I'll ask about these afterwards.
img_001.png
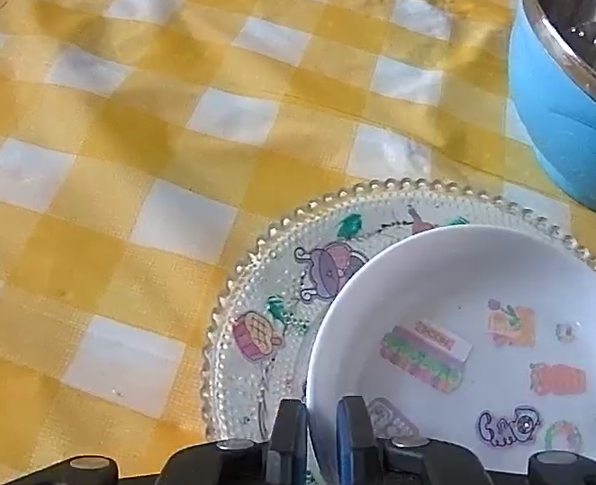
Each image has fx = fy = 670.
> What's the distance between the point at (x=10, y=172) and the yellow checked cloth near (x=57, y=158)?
1.8 cm
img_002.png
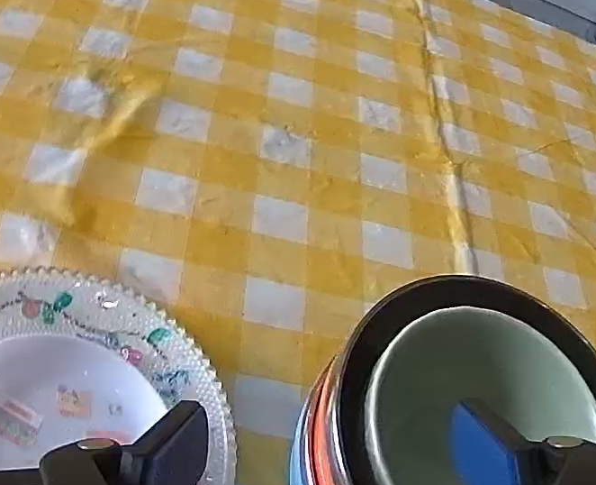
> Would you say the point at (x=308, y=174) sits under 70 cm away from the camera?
yes
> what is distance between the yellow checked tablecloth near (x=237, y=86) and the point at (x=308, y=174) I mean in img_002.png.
8.0 cm
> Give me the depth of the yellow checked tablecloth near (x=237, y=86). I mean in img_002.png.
42.1 cm
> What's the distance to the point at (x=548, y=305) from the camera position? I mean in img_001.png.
18.0 cm
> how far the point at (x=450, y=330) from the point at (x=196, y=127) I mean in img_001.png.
12.8 cm
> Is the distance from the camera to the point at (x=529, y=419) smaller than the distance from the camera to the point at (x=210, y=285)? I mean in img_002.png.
yes
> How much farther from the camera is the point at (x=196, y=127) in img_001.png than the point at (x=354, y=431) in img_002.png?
5.2 cm
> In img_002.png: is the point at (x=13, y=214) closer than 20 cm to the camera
no
